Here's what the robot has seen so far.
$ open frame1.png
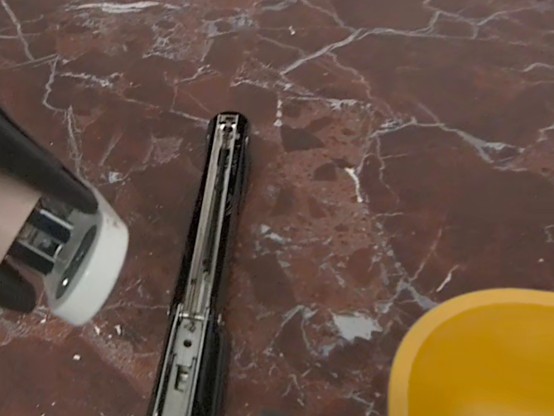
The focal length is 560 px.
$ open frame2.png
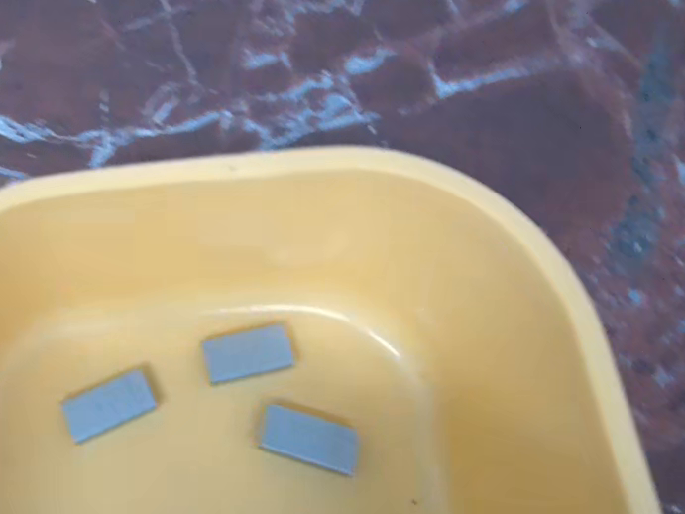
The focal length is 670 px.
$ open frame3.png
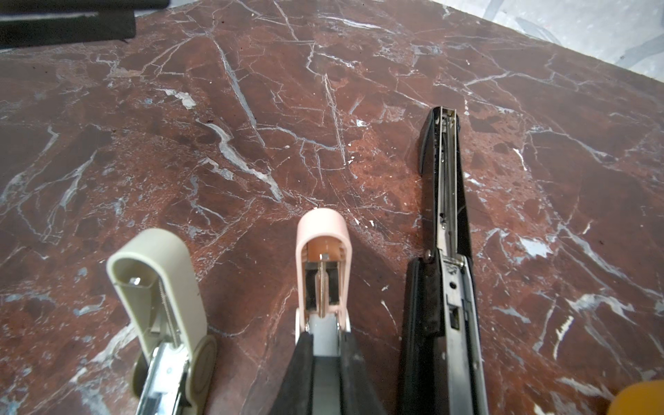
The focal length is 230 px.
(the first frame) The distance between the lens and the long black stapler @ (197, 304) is 286 mm.
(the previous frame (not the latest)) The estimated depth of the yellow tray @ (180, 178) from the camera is 163 mm.
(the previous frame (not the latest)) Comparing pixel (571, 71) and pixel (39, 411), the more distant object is pixel (571, 71).
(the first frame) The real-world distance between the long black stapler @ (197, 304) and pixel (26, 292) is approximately 158 mm.
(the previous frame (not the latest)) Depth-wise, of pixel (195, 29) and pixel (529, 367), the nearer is pixel (529, 367).
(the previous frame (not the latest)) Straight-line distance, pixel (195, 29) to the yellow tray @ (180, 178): 117 mm.
